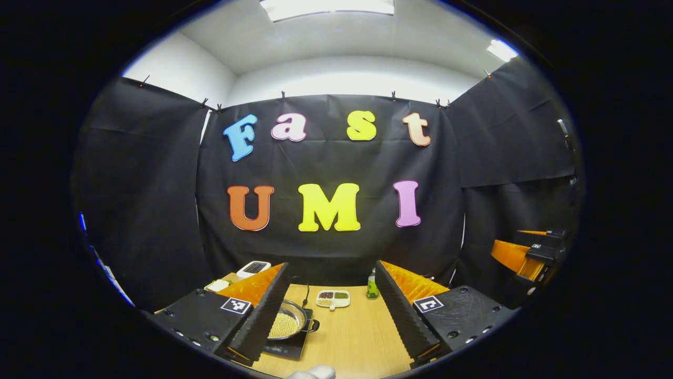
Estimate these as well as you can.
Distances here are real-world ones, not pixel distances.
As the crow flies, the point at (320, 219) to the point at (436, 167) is seven hundred ninety-five millimetres.
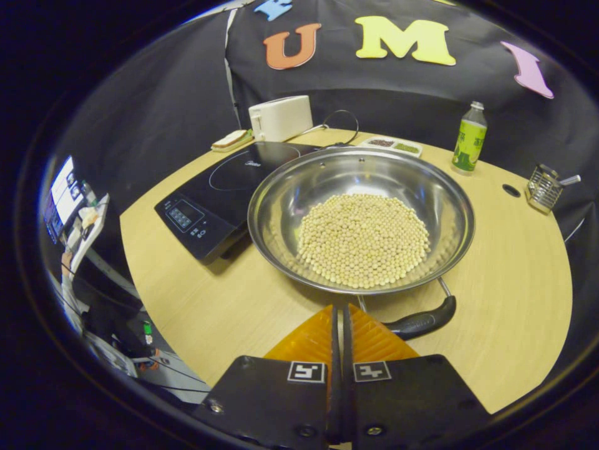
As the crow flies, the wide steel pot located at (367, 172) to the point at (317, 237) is one hundred fifty-two millimetres.
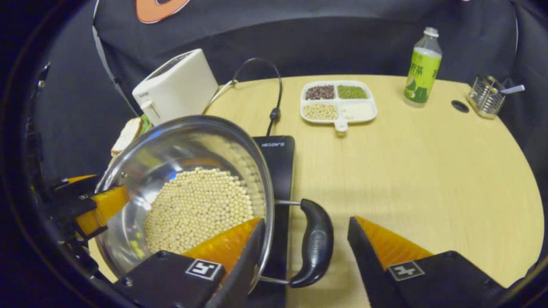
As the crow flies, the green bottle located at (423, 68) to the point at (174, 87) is five hundred eight millimetres.
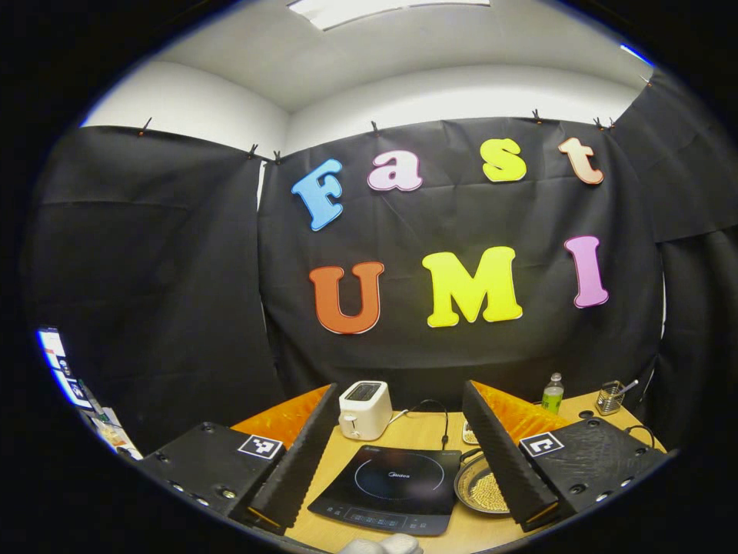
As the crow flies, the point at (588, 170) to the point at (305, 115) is one thousand seven hundred ninety-three millimetres.
